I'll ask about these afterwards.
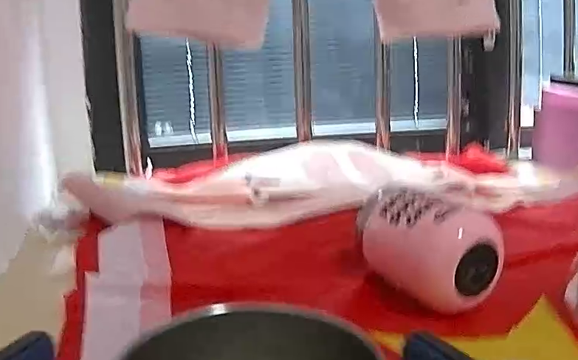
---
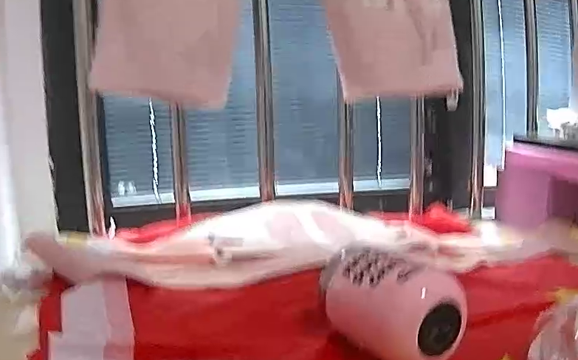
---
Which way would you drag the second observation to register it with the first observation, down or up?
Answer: up
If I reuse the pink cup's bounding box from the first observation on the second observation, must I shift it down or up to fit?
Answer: down
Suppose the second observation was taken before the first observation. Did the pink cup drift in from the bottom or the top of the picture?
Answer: the bottom
